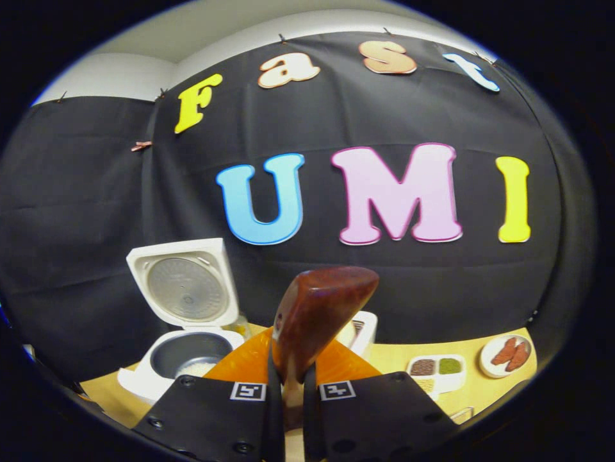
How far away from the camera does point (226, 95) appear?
0.57m

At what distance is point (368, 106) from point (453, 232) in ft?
1.59

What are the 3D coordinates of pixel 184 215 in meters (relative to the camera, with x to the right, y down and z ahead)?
(-0.447, -0.069, 0.650)

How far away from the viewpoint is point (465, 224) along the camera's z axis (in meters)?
0.46

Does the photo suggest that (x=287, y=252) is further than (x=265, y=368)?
Yes

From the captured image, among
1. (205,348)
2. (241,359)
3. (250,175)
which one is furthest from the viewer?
(250,175)

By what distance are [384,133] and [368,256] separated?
15.99 inches

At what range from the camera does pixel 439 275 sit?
0.50 meters

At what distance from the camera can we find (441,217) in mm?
485

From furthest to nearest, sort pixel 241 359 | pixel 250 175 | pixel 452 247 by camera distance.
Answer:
1. pixel 250 175
2. pixel 452 247
3. pixel 241 359

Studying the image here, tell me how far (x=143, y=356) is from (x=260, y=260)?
1.01 m

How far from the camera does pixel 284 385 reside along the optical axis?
0.242ft

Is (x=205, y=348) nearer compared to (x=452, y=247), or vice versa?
(x=205, y=348)

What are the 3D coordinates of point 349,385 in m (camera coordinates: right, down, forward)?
(0.020, 0.073, 0.060)

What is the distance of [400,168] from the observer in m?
0.50

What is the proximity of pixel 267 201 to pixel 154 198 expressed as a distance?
1.802 feet

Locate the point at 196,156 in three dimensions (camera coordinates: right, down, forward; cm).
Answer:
(-40.8, -32.1, 63.9)

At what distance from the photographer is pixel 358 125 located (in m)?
0.51

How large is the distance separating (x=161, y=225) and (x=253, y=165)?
1.634ft

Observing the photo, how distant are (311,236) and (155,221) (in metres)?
0.68

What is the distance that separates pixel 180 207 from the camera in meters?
0.65

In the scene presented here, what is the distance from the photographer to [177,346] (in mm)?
346
